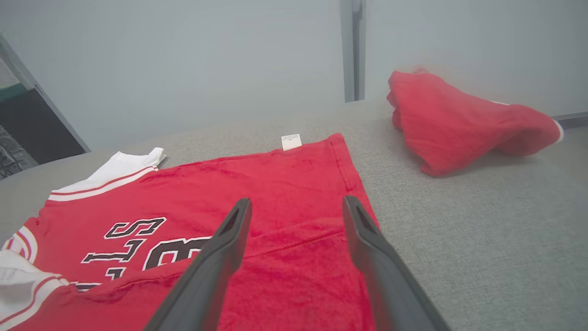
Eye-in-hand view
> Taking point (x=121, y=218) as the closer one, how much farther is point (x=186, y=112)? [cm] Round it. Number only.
49
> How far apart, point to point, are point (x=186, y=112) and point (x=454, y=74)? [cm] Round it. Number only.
87
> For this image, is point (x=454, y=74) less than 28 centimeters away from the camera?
No
